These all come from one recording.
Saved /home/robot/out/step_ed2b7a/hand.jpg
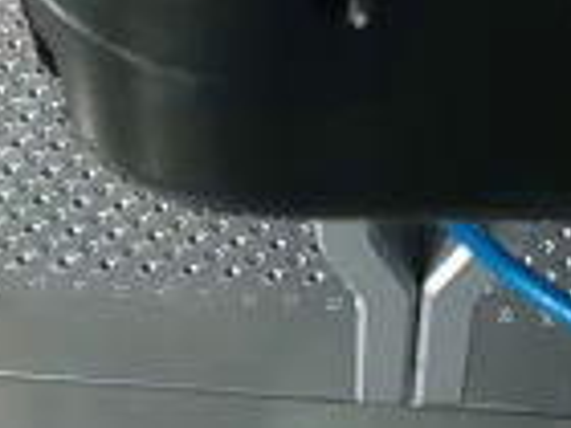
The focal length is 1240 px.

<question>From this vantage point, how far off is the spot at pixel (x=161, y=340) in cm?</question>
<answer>55.8</answer>
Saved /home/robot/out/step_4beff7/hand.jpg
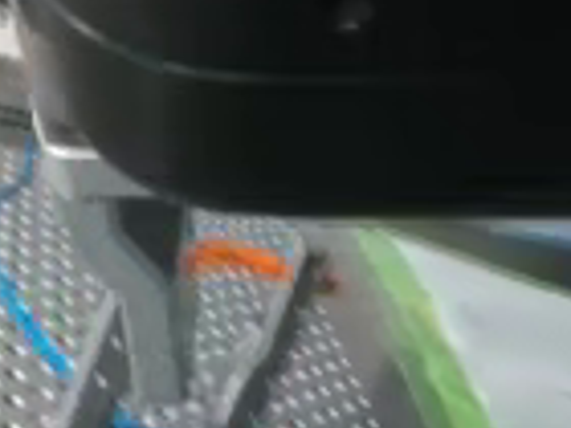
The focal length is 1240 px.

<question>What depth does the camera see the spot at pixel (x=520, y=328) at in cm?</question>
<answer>77.7</answer>
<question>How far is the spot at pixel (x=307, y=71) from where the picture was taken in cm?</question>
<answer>8.4</answer>
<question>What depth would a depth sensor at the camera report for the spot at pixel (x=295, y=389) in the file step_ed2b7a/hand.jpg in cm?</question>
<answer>53.8</answer>
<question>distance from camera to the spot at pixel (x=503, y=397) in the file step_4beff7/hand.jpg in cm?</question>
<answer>65.0</answer>
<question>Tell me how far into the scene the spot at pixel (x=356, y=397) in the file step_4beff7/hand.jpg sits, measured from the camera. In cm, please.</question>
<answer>56.8</answer>
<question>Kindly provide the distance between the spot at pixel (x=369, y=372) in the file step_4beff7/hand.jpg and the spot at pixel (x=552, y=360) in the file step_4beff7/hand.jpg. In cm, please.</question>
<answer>19.4</answer>
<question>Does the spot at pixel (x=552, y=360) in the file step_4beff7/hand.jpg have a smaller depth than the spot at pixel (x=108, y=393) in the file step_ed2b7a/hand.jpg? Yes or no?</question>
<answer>no</answer>
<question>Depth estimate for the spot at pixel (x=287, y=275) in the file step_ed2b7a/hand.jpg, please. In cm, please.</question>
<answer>58.6</answer>
